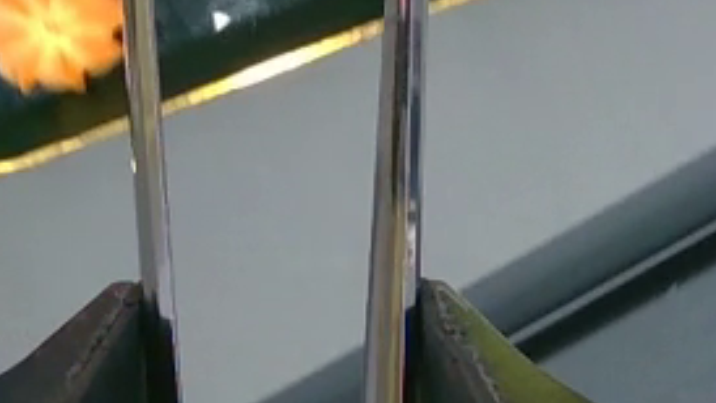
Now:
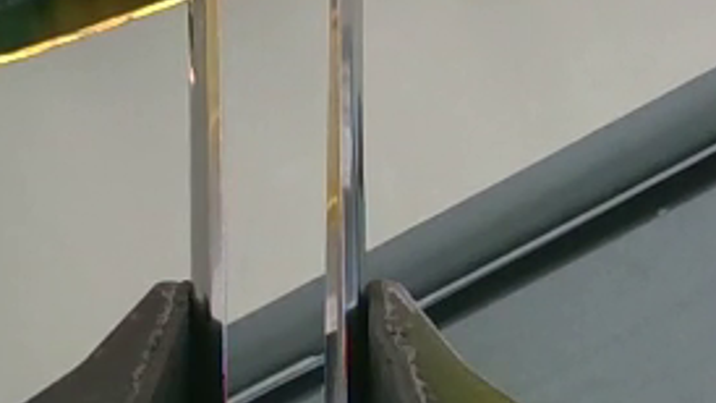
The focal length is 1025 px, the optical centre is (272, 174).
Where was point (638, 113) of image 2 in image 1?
[645, 192]
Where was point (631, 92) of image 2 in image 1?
[636, 172]
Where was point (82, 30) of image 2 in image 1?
[87, 132]
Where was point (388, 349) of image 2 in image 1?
on the gripper
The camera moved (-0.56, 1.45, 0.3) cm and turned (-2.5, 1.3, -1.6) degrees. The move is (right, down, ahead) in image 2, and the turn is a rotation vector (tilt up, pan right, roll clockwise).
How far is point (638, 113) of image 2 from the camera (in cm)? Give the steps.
Match in image 1: (645, 192)
Lens distortion: small
With the camera's turn undone = (645, 192) rotated by (2.5, -1.3, 1.6) degrees = (619, 157)
Disparity in y = 157 - 113 = 44 px
Pixels from centre = 157 - 174 = -17 px
Depth = (focal length * move down - pixels from centre * move ahead) / disparity = (1025 * 1.45 - (-17) * 0.3) / 44 = (1486.25 - (-5.1)) / 44 = 1491.35 / 44 = 33.9 cm
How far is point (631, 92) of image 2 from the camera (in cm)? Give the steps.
Match in image 1: (636, 172)
Lens distortion: small
With the camera's turn undone = (636, 172) rotated by (2.5, -1.3, 1.6) degrees = (611, 137)
Disparity in y = 137 - 92 = 45 px
Pixels from centre = 137 - 174 = -37 px
Depth = (focal length * move down - pixels from centre * move ahead) / disparity = (1025 * 1.45 - (-37) * 0.3) / 45 = (1486.25 - (-11.1)) / 45 = 1497.35 / 45 = 33.3 cm
